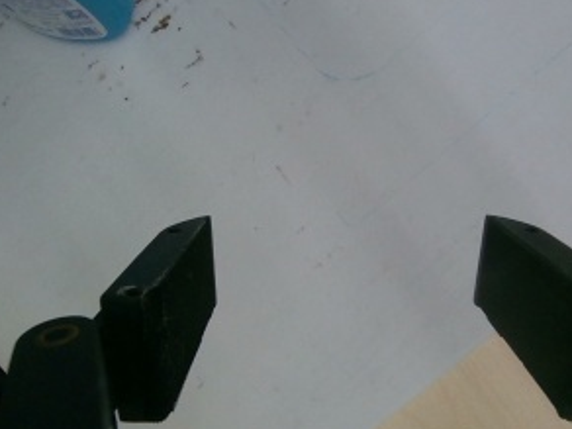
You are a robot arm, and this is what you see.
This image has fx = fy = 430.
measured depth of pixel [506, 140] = 28 centimetres
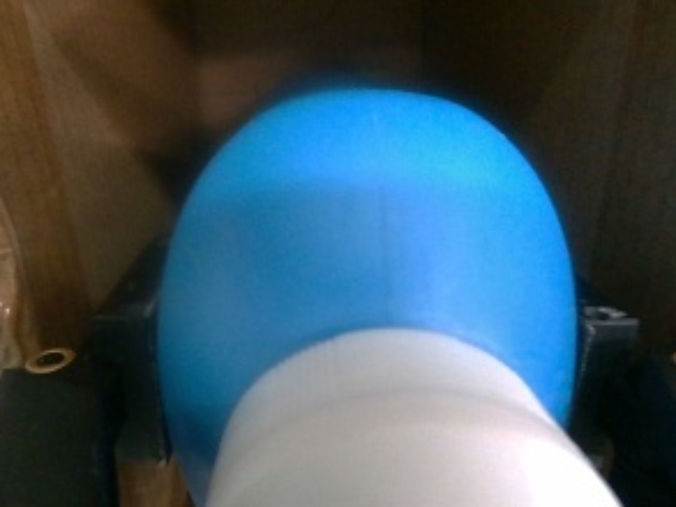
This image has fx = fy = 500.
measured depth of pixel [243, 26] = 20 centimetres
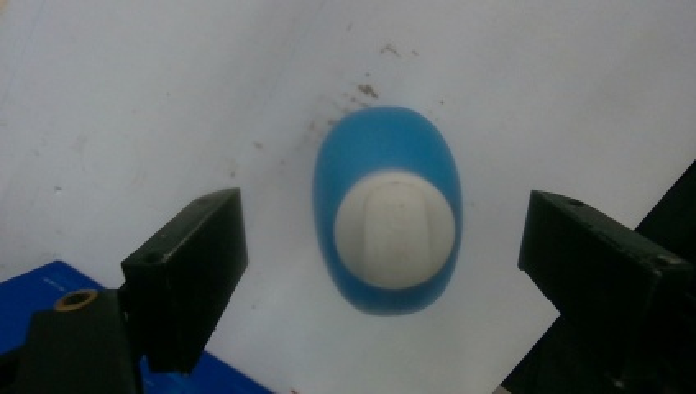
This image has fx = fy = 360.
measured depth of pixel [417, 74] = 27 centimetres
